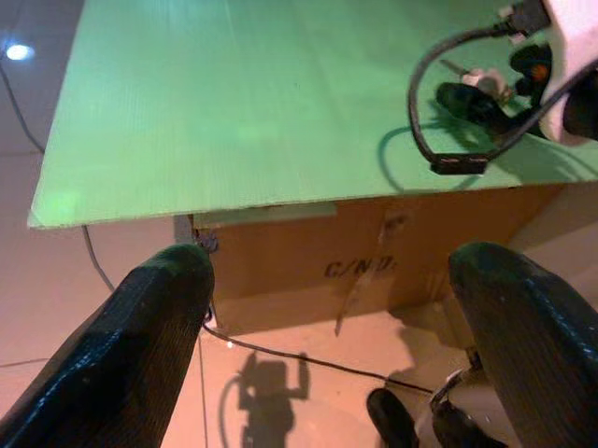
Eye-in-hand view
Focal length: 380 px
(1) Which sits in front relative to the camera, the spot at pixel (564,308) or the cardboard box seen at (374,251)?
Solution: spot at pixel (564,308)
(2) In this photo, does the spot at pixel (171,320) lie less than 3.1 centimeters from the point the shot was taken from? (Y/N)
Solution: N
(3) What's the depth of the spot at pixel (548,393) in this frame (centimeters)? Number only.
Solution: 6.3
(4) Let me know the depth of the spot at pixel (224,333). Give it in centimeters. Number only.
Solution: 74.4
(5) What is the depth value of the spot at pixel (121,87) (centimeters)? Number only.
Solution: 30.9
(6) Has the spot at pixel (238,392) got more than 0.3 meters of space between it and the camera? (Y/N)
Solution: Y
